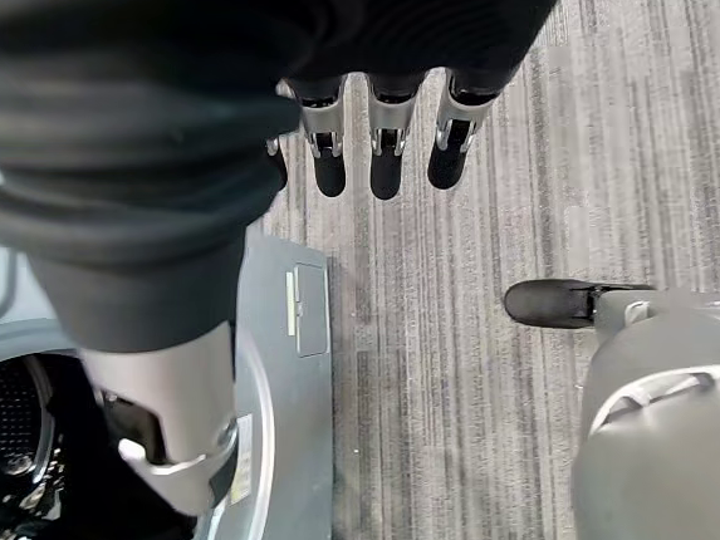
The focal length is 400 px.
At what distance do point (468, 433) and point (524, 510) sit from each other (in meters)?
0.123

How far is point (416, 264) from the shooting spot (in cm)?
65.3

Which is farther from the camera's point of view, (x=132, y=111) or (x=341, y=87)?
(x=341, y=87)

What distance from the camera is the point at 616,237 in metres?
0.559

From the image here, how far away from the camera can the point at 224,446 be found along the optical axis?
82 mm

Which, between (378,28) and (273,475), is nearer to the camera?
(378,28)

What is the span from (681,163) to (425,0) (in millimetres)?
640

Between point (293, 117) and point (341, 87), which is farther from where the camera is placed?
point (341, 87)

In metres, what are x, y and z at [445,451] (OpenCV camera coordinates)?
(0.131, 0.281, 0.607)

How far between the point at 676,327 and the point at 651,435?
0.069 meters

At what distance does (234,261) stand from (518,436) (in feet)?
2.018

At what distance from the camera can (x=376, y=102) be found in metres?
0.144

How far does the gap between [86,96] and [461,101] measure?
4.36 inches

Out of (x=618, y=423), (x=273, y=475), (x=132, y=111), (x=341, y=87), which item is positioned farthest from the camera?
(x=273, y=475)

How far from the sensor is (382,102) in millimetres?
141

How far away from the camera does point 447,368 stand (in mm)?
617

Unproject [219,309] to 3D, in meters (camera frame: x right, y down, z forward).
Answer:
(-0.023, 0.007, 0.065)

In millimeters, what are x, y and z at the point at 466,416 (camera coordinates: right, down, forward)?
(162, 223, 601)

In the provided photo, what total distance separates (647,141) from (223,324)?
670 millimetres

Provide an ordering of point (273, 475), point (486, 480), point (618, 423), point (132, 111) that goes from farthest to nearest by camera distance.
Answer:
1. point (486, 480)
2. point (273, 475)
3. point (618, 423)
4. point (132, 111)

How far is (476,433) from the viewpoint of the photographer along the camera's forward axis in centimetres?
59.3

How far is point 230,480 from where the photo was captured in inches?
3.59

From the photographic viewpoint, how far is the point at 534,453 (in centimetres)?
56.3
